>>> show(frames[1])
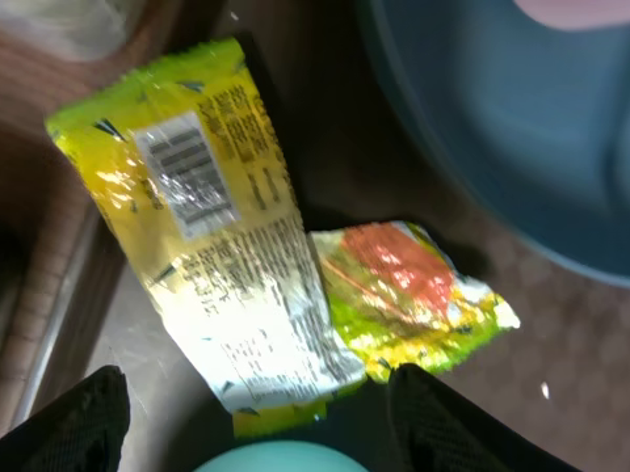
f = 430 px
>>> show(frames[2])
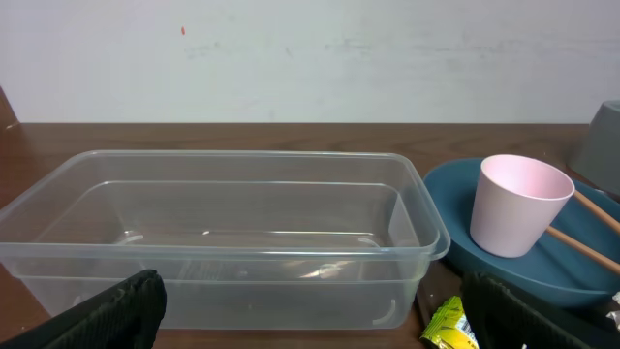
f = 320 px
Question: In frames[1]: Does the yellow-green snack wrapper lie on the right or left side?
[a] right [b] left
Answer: b

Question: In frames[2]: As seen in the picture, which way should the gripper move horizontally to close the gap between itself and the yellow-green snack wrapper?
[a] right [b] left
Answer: a

